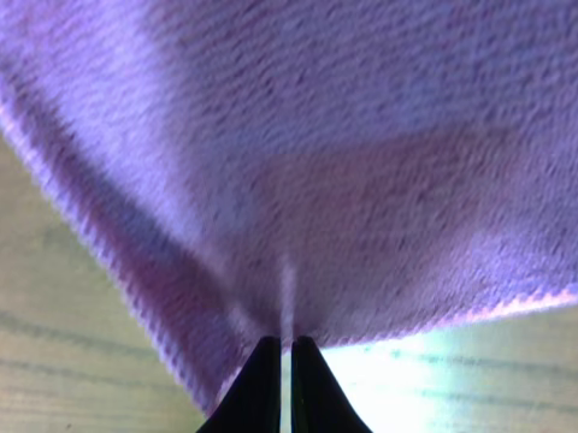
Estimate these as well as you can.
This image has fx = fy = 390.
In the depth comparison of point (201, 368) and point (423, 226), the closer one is point (423, 226).
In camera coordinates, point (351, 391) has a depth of 10.6cm.
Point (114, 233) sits 8.9cm from the camera.
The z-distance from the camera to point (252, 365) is 7.6cm.
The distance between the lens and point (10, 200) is 9.1cm.
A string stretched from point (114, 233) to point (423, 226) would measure 6.8cm.
